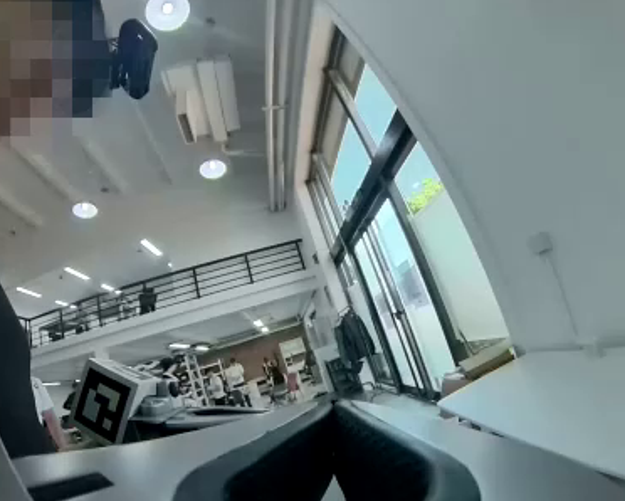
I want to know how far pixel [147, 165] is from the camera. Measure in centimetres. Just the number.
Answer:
467
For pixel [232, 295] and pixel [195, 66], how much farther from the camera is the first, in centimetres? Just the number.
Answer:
176
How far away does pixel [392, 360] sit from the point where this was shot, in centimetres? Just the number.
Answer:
326
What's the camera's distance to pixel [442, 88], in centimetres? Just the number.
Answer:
124
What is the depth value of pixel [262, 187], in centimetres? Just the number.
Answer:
571
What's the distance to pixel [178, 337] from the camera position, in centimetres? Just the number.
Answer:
481
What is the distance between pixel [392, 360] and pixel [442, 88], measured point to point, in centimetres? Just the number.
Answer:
326
